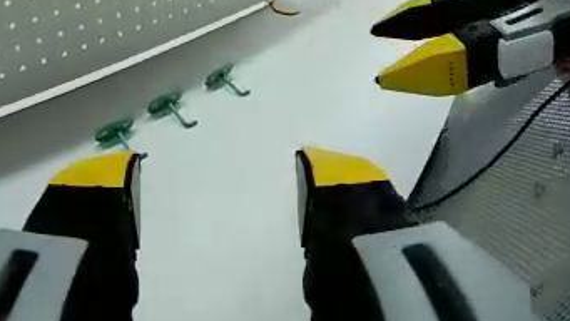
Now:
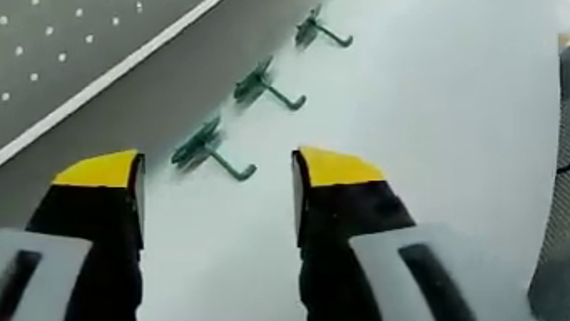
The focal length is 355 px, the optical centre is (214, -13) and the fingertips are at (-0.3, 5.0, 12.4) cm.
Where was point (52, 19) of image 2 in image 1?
[22, 40]
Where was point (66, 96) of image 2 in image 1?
[25, 93]
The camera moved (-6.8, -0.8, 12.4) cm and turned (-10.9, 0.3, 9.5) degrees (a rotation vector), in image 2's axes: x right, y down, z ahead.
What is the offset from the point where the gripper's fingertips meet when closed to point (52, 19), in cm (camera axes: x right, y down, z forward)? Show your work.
Match in image 1: (22, 40)
Lens distortion: too large to triangulate
Depth by eye ~ 21.9 cm
Right of the camera ~ -10.8 cm
Down from the camera ~ 2.1 cm
Offset = (right, down, depth) - fingertips = (-10.8, 2.1, 21.9) - (-0.3, 5.0, 12.4) = (-10.5, -2.9, 9.5) cm
Would closing now pinch that exact spot? no
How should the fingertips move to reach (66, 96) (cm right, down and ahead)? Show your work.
Match in image 1: (25, 93)
Lens distortion: too large to triangulate
Depth by eye ~ 24.6 cm
Right of the camera ~ -11.4 cm
Down from the camera ~ 8.3 cm
Offset = (right, down, depth) - fingertips = (-11.4, 8.3, 24.6) - (-0.3, 5.0, 12.4) = (-11.1, 3.3, 12.2) cm
Would closing now pinch that exact spot? no
